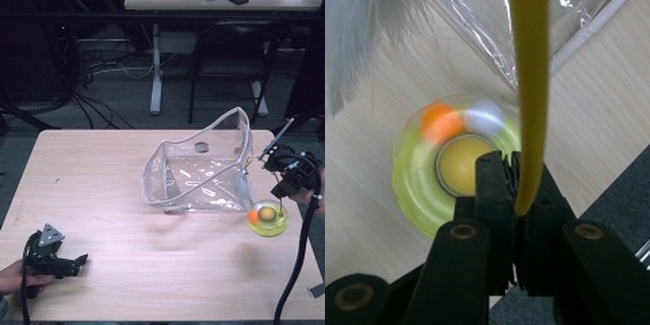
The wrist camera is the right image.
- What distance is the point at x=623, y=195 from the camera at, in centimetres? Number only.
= 108.0
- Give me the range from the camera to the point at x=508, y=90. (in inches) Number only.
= 12.3
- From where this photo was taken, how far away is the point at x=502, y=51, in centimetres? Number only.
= 30.6
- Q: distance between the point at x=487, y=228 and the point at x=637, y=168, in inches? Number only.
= 43.8
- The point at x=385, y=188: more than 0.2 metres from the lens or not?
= yes
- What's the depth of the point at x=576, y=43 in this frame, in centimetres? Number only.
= 31.3
